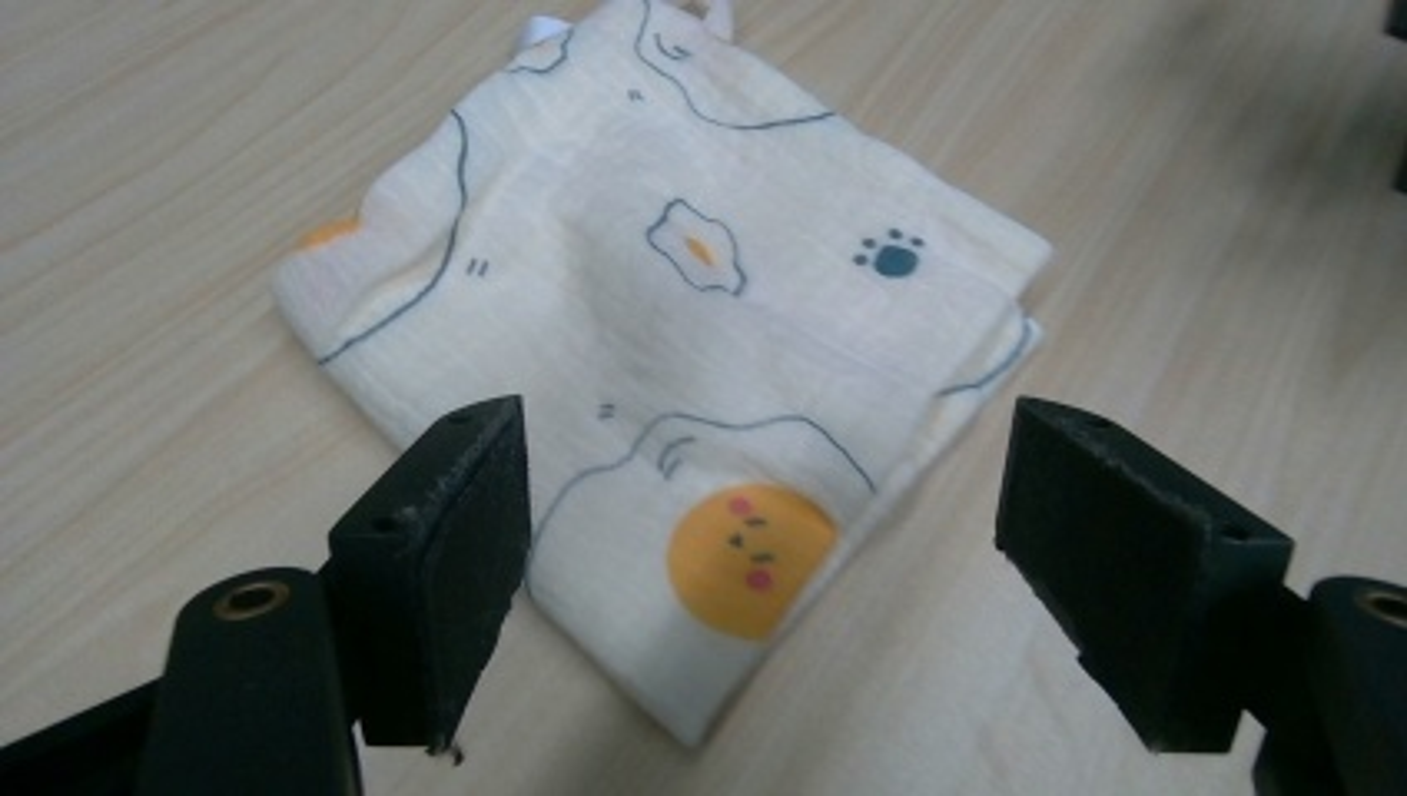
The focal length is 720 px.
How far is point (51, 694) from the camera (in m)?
0.14
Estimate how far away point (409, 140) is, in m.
0.21
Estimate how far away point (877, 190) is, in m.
0.19
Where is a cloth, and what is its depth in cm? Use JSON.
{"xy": [698, 280], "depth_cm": 17.6}
